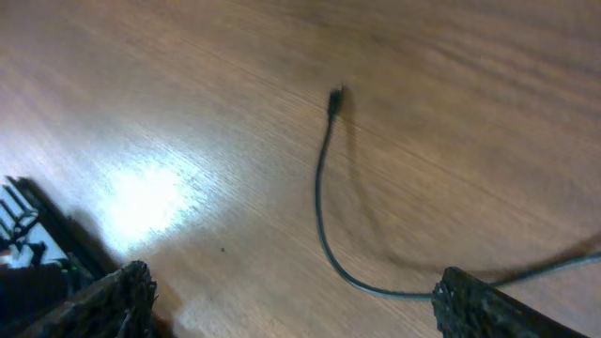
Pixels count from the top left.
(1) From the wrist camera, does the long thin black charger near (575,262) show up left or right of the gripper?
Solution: Should be right.
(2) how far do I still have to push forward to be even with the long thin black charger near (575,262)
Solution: I'd say 6.6 cm.
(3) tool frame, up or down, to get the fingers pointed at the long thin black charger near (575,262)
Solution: Move down.
